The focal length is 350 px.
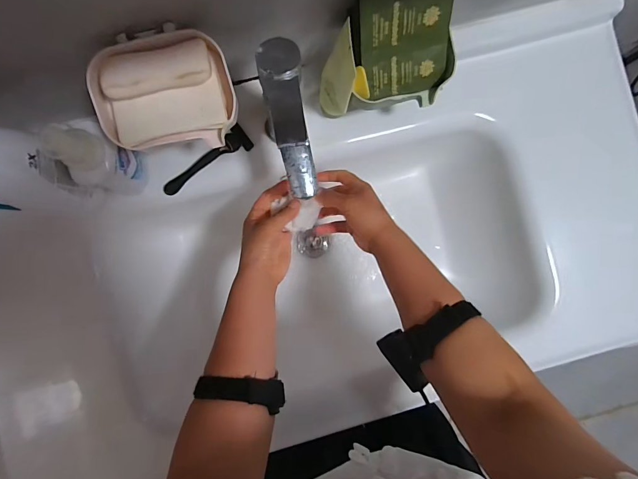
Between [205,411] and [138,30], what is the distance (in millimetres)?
363

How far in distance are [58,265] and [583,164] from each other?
2.922ft

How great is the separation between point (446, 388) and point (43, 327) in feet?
1.865

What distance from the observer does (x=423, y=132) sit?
588mm

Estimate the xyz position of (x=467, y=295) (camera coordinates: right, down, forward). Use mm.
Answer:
(266, 101, 626)

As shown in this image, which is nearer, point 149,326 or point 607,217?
point 149,326

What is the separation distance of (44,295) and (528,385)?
2.089 ft

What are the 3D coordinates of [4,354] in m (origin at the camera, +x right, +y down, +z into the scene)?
(-0.443, 0.161, 0.481)

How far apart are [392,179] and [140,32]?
44.7cm

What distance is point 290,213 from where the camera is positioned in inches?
17.19

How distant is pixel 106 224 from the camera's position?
0.491 meters

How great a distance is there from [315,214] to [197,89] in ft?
0.692

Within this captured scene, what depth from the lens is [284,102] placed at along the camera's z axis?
0.315 metres

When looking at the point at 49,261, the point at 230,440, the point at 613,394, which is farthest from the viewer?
the point at 613,394

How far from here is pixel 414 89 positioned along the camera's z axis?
1.395 feet

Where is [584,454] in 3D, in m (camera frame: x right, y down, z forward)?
(0.187, 0.151, 0.245)

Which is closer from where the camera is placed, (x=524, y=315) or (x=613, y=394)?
(x=524, y=315)

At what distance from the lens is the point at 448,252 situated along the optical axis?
63.8 centimetres

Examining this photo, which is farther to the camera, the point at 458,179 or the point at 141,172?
the point at 458,179

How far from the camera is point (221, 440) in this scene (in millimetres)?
309

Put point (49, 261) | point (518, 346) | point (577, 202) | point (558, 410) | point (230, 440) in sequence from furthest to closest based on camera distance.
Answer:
point (577, 202) > point (518, 346) > point (49, 261) > point (230, 440) > point (558, 410)

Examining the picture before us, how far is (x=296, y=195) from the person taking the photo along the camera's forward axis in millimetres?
384

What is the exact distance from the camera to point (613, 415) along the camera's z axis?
148.1 cm
